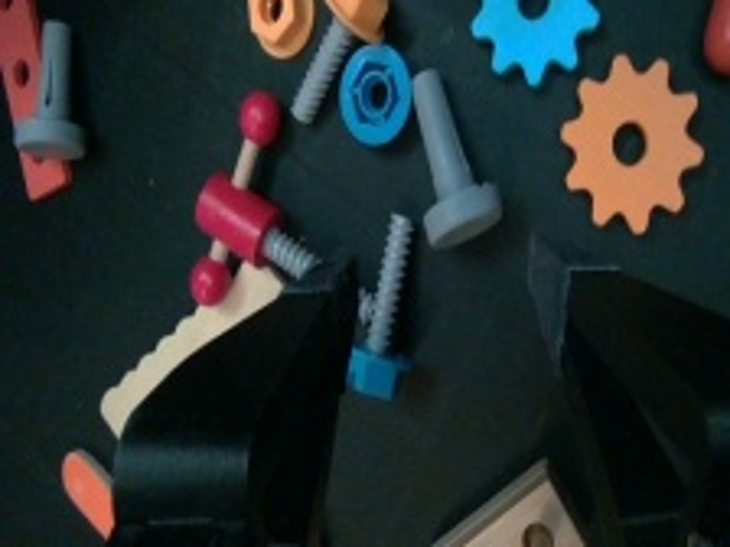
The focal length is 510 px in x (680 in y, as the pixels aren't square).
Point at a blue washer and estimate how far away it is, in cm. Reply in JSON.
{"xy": [379, 99], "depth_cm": 23.5}
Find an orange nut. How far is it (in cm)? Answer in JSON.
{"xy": [281, 11], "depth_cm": 25.5}
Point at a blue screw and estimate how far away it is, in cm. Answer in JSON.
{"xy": [382, 336], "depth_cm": 22.4}
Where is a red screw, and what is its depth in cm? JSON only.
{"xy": [236, 213], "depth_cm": 24.2}
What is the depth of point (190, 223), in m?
0.28
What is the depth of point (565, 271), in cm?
11.8
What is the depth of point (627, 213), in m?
0.20
